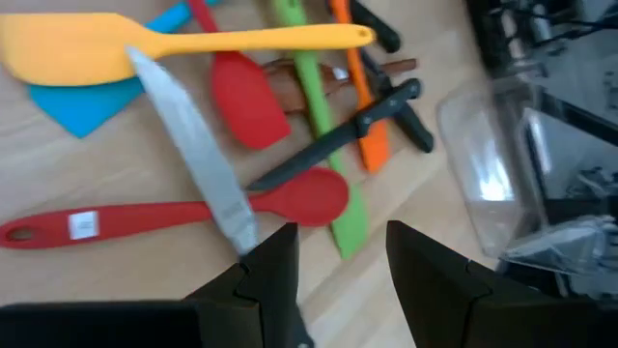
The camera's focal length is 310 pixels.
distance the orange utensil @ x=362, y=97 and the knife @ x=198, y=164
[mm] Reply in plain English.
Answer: Best guess: 155 millimetres.
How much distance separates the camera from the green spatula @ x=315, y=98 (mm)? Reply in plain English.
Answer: The camera is 224 millimetres from the green spatula @ x=315, y=98.
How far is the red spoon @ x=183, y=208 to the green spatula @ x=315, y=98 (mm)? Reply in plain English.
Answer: Roughly 115 millimetres.
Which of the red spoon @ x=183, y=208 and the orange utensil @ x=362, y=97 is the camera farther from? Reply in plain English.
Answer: Farther: the orange utensil
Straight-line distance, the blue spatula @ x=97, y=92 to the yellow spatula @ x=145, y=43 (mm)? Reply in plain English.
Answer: I get 36 millimetres.
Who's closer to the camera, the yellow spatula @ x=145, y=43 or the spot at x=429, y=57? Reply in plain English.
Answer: The yellow spatula @ x=145, y=43 is nearer the lens.
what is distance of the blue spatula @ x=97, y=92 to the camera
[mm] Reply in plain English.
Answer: 164 millimetres, roughly.
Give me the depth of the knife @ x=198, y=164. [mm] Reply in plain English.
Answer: Somewhere near 181 millimetres.
